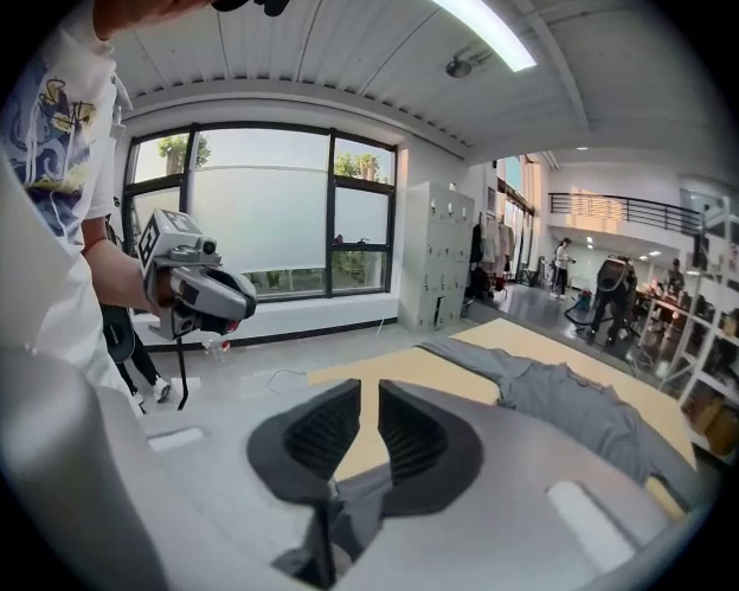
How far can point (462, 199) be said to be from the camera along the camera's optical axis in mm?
1997

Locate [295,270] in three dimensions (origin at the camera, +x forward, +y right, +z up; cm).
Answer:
(207.6, -90.6, 30.3)

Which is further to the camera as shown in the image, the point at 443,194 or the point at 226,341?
the point at 443,194

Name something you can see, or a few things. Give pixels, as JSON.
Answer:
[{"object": "dress", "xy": [578, 403]}]

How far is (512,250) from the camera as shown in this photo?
279.8cm

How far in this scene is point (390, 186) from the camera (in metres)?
2.244

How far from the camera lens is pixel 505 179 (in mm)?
3414

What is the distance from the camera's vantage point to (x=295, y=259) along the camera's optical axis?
2.030 metres

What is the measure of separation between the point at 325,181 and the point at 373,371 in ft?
7.293

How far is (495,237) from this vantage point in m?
2.574

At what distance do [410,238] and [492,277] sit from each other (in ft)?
6.439

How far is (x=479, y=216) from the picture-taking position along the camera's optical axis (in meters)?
2.672

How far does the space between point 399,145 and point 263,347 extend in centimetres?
313.6

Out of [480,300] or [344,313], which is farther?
[480,300]

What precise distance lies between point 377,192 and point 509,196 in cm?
412.2

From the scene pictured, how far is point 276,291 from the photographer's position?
2.045m

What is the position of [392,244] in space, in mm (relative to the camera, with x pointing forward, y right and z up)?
(2500, 334, 734)

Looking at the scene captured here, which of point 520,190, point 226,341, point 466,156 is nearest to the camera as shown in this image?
point 226,341
